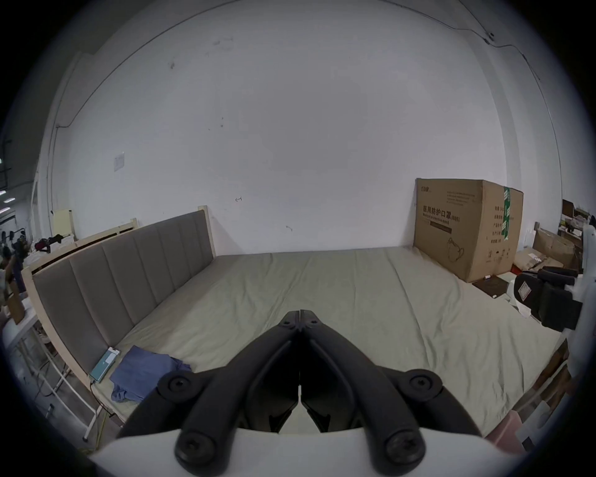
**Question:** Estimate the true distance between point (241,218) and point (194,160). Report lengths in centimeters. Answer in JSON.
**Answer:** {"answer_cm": 57.7}

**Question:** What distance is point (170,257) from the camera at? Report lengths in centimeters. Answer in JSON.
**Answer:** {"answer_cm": 75.1}

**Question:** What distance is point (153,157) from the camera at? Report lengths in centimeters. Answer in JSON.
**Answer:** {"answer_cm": 105.6}

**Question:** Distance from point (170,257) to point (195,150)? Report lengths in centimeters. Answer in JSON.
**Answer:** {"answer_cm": 80.5}

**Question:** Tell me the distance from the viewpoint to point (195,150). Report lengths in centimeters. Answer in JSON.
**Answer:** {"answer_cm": 104.5}

